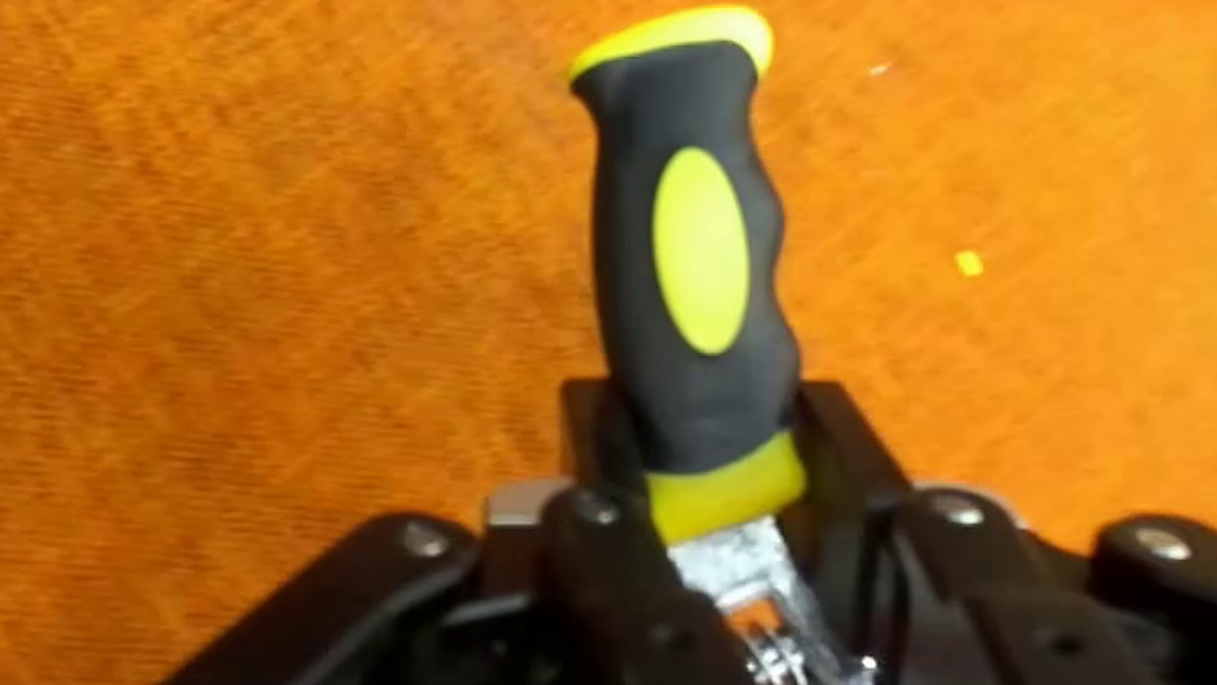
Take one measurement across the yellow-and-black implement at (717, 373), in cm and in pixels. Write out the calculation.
Real size ≈ 2.7 cm
Endpoints: (606, 392), (797, 361)
Size in the image = sqrt((797 - 606)^2 + (392 - 361)^2) = 193 px
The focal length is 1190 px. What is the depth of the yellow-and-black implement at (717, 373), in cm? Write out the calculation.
Distance from the camera = focal length * real size / size in the image = 1190 * 2.7 / 193 = 16.6 cm
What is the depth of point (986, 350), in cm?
30.1
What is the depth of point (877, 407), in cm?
28.8
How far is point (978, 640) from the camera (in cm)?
9.9
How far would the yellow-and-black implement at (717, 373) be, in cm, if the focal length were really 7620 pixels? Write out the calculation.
Distance from the camera = focal length * real size / size in the image = 7620 * 2.7 / 193 = 106.6 cm
